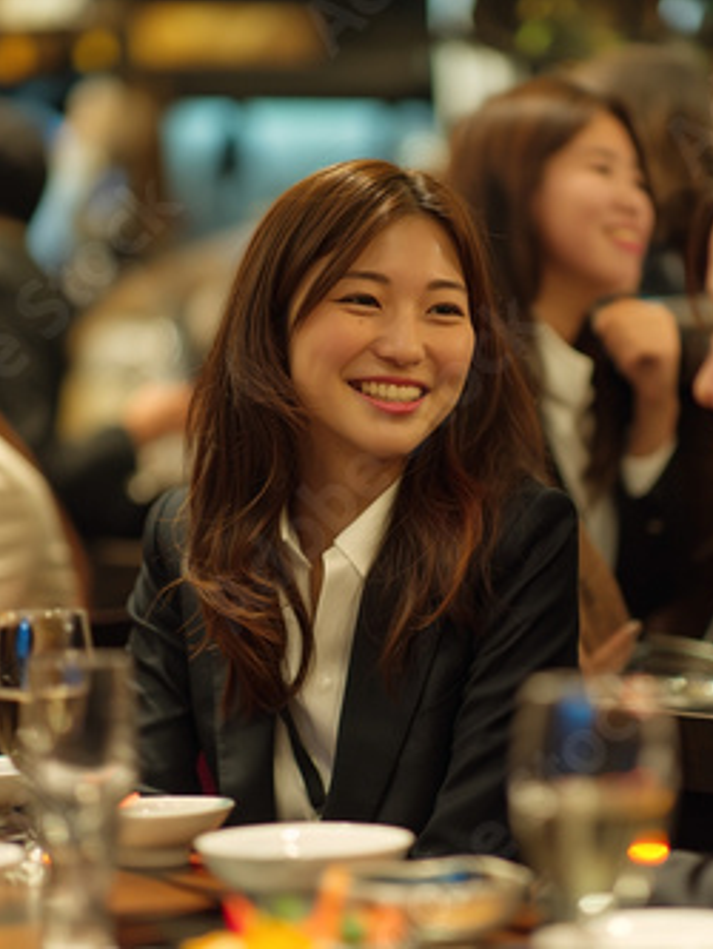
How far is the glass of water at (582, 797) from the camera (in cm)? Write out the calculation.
Edges: (573, 672), (573, 919)
True size ~ 13.9 cm
Apparent size = 919 - 672 = 247 px
Focal length ~ 2990 px
Depth = focal length * true size / apparent size = 2990 * 13.9 / 247 = 168.3 cm
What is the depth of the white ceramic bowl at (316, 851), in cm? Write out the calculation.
Edges: (196, 850), (414, 841)
True size ~ 14.0 cm
Apparent size = sqrt((414 - 196)**2 + (850 - 841)**2) = 218 px
Depth = focal length * true size / apparent size = 2990 * 14.0 / 218 = 192.0 cm
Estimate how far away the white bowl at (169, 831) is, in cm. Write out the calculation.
Edges: (120, 807), (233, 807)
True size ~ 7.8 cm
Apparent size = 233 - 120 = 113 px
Depth = focal length * true size / apparent size = 2990 * 7.8 / 113 = 206.4 cm
